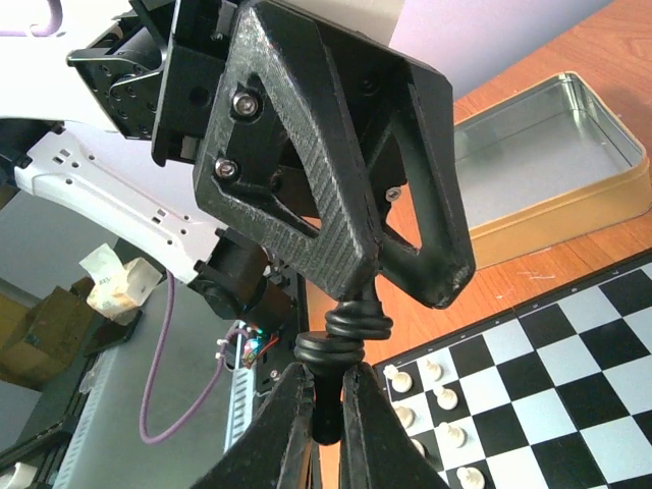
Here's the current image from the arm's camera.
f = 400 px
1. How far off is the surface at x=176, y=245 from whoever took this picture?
0.421 m
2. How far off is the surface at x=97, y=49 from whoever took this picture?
0.228 m
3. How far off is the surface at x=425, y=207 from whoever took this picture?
0.105 m
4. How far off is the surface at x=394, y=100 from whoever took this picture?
0.130 m
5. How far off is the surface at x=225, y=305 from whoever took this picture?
0.448 m
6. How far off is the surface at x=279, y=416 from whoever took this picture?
0.065 m
